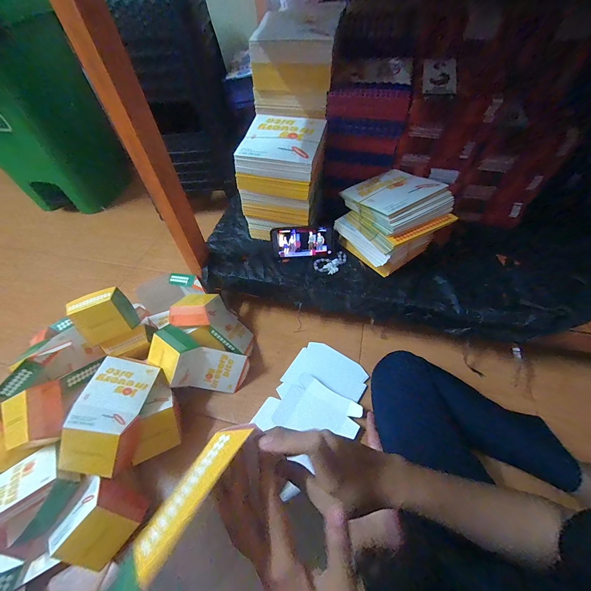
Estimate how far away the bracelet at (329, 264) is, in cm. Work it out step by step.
Opposite edges: (314, 269), (346, 257)
Physical size across the view ~ 9.0 cm
Size in the image = sqrt((346 - 314)**2 + (269 - 257)**2) = 34 px
Focal length ~ 270 px
Depth = focal length * physical size / size in the image = 270 * 9.0 / 34 = 71.5 cm
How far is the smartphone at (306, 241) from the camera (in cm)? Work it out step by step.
Opposite edges: (271, 244), (334, 239)
Physical size across the view ~ 16.2 cm
Size in the image = sqrt((334 - 271)**2 + (244 - 239)**2) = 63 px
Depth = focal length * physical size / size in the image = 270 * 16.2 / 63 = 69.4 cm
